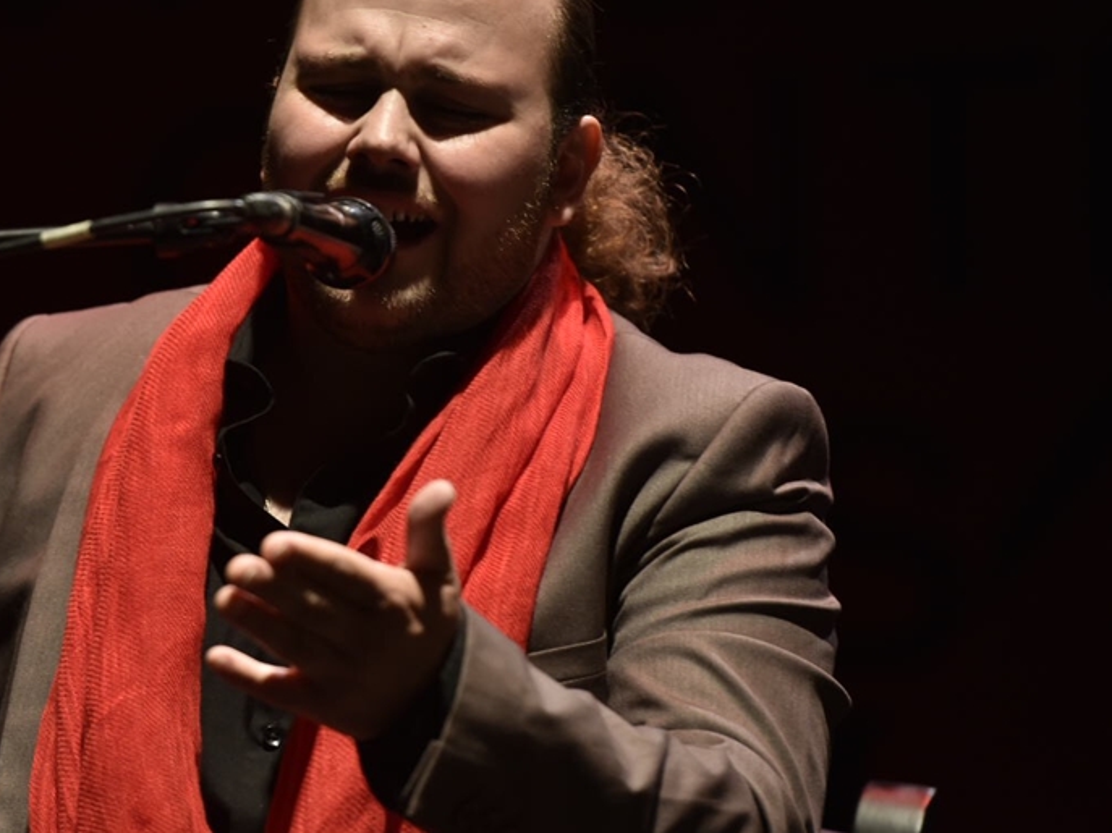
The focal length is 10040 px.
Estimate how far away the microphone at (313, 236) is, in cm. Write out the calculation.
Edges: (244, 228), (395, 245)
Physical size across the line of sight: about 7.5 cm
Size in pixels = sqrt((395 - 244)^2 + (245 - 228)^2) = 152 px
Distance from the camera = focal length * physical size / size in pixels = 10040 * 7.5 / 152 = 495.4 cm
